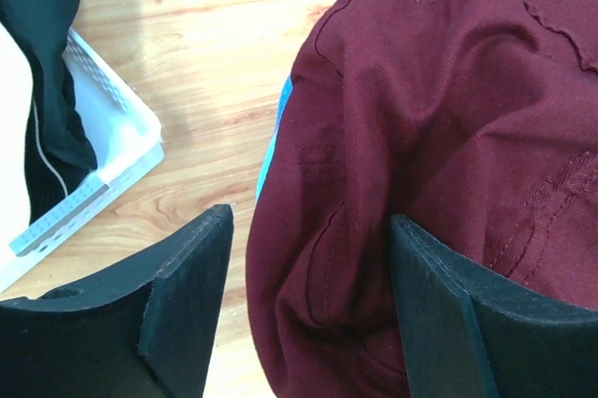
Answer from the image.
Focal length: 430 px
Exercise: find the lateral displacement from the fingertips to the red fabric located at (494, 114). 5.4 centimeters to the right.
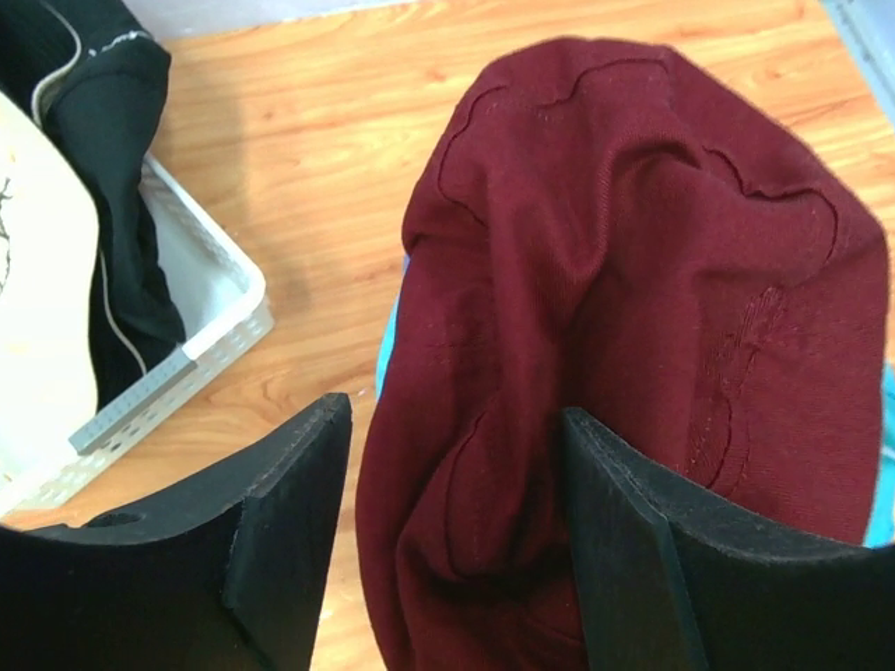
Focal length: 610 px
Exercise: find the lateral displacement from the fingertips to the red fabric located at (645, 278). 4.5 centimeters to the right.
